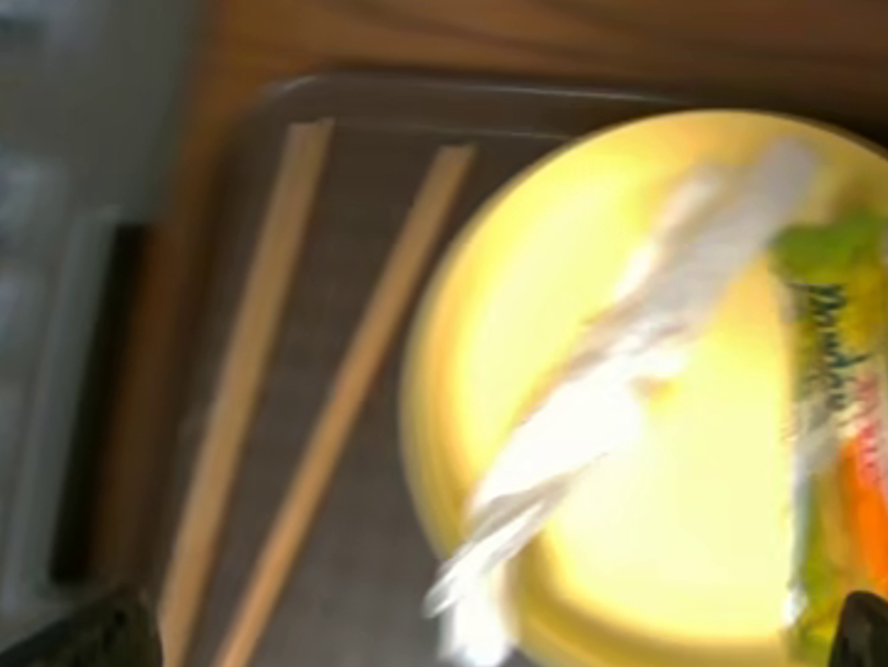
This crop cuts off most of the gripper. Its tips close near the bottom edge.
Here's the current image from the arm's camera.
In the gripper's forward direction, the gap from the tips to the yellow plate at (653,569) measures 14.4 centimeters.
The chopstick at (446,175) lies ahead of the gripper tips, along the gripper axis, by 23.9 centimeters.
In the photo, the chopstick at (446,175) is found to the left of the gripper.
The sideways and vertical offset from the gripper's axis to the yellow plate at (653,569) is 5.5 centimeters to the right and 10.1 centimeters down.
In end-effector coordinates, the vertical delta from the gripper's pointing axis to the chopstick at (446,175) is 1.1 centimeters up.
